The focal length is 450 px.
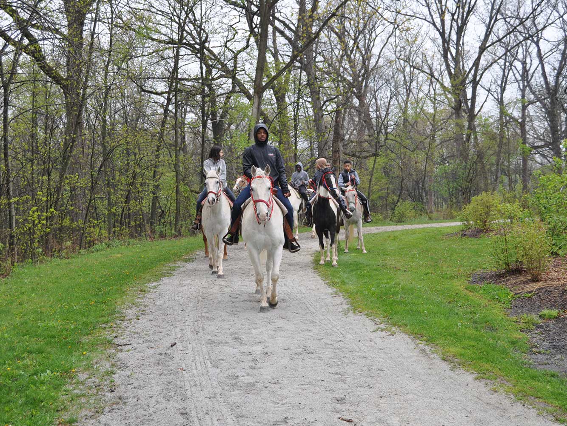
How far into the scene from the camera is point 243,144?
71.2ft

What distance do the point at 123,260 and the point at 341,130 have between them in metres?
15.4

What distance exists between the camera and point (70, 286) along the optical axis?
9.82m

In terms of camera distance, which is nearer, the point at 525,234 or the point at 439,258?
the point at 525,234

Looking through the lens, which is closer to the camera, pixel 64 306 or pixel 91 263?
pixel 64 306

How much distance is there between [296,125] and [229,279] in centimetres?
1686

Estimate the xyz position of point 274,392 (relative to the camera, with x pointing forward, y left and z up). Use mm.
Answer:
(4753, 101, -1910)

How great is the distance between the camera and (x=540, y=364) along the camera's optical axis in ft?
18.2

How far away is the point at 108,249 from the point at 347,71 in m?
17.4

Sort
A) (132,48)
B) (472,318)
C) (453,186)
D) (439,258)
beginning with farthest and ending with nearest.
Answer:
(453,186) > (132,48) > (439,258) > (472,318)

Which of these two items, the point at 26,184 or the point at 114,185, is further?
the point at 114,185

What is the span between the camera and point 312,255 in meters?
14.8

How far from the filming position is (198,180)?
3492 centimetres

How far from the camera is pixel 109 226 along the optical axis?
24487 mm

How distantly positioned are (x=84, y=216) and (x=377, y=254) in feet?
45.7

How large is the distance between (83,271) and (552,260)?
11517 mm

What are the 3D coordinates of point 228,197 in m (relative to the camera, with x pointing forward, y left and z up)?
(11.85, 1.47, 0.42)

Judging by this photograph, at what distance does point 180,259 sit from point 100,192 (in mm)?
12266

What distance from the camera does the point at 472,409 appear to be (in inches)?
174

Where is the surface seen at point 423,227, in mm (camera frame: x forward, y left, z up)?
(23466, -7304, -743)

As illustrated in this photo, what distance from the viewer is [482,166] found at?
29553 millimetres

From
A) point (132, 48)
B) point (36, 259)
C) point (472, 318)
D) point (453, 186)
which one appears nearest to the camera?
point (472, 318)

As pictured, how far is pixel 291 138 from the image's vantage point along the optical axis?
2663cm
